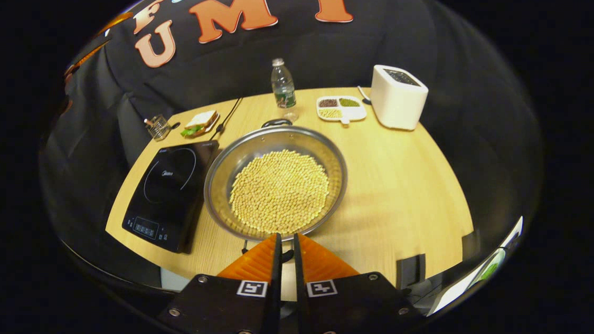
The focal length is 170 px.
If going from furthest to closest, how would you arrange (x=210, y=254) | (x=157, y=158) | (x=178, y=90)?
(x=178, y=90)
(x=157, y=158)
(x=210, y=254)

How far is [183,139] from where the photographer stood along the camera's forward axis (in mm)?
591

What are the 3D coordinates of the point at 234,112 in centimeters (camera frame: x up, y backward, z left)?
(27.8, -69.2, 28.1)

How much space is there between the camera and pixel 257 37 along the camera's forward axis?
0.520 m

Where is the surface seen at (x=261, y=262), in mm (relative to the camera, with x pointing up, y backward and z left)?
(-76, -99, 24)

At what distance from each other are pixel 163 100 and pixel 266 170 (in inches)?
38.52

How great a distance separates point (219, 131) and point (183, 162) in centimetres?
24.4

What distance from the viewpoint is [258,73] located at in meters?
0.689

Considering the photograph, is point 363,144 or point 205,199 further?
point 363,144

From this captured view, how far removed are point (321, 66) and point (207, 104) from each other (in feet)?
2.186

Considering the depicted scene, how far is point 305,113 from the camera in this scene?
0.602m

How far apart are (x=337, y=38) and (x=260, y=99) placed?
19.69 inches

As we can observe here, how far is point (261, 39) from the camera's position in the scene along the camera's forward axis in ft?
1.741

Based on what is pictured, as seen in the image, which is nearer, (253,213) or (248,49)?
(253,213)

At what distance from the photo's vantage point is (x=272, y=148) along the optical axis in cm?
40.0

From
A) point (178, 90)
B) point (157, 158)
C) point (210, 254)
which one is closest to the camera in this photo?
point (210, 254)

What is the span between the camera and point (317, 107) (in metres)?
0.587

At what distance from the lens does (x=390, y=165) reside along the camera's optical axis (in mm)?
380

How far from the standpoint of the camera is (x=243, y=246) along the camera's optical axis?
288 mm

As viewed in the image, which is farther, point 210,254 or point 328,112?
point 328,112

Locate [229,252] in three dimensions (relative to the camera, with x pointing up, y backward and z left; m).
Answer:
(-0.194, -0.279, 0.131)

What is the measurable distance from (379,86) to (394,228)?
18.34 inches

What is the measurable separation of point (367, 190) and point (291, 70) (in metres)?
0.687
